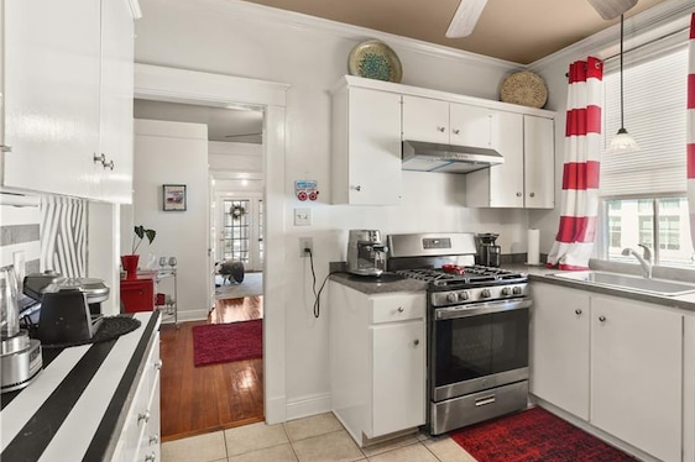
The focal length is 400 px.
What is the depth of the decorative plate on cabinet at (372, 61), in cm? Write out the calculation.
Edge pixels: (347, 65), (402, 65)
Physical size ~ 37.7 cm
Apparent size = 402 - 347 = 55 px
Distance = focal length * physical size / apparent size = 400 * 37.7 / 55 = 274.2 cm
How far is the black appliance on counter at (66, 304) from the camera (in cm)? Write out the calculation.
Edge pixels: (22, 291), (109, 291)
Physical size ~ 28.4 cm
Apparent size = 109 - 22 = 87 px
Distance = focal length * physical size / apparent size = 400 * 28.4 / 87 = 130.6 cm
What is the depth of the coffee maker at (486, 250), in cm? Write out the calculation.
Edge pixels: (487, 232), (487, 266)
Physical size ~ 27.3 cm
Apparent size = 266 - 232 = 34 px
Distance = focal length * physical size / apparent size = 400 * 27.3 / 34 = 321.2 cm
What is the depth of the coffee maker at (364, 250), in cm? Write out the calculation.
Edge pixels: (367, 229), (367, 276)
Physical size ~ 30.6 cm
Apparent size = 276 - 229 = 47 px
Distance = focal length * physical size / apparent size = 400 * 30.6 / 47 = 260.4 cm
